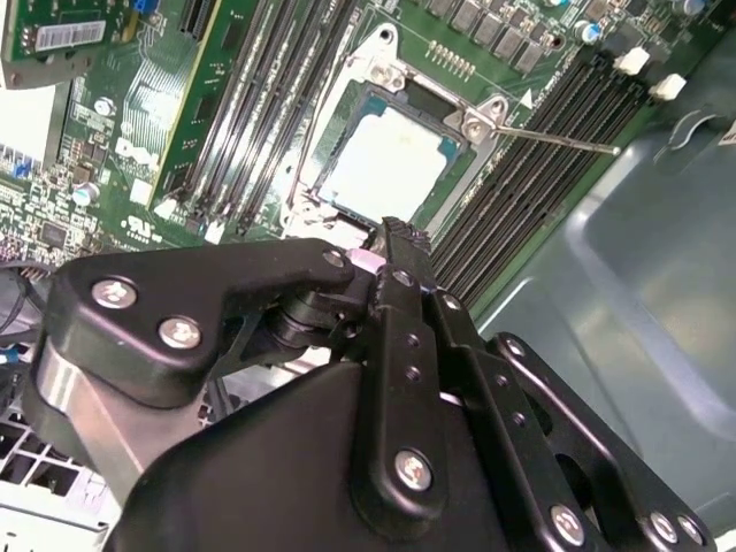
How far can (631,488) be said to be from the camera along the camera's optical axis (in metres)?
0.09

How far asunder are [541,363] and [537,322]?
106 millimetres

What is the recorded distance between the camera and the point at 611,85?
0.616 feet

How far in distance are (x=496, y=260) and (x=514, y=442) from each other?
0.17 meters

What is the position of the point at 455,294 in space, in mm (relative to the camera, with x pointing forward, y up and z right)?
(249, -11, 49)

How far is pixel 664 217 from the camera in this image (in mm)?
179

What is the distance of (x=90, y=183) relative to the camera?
0.706ft

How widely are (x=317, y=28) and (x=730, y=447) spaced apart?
195 millimetres

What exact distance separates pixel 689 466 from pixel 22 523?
0.29 m

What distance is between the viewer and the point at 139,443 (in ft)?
0.20

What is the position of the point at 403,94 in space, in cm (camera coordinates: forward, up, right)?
(19.1, 7.5, 1.6)

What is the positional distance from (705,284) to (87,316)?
17.7 cm

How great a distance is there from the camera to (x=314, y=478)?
6.2 cm

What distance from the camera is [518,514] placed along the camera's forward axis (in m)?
0.07

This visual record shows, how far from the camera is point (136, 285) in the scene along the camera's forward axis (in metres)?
0.07

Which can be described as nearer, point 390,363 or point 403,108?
point 390,363

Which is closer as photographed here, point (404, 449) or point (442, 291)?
point (404, 449)

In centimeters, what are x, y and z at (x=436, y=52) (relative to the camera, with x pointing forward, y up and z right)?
(18.5, 9.0, 2.9)

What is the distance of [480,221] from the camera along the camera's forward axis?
0.738 ft

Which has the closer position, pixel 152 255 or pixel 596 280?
pixel 152 255

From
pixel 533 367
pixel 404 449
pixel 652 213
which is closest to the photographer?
pixel 404 449

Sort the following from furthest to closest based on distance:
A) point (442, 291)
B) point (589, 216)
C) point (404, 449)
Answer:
point (589, 216) → point (442, 291) → point (404, 449)

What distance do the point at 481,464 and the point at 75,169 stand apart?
0.22m
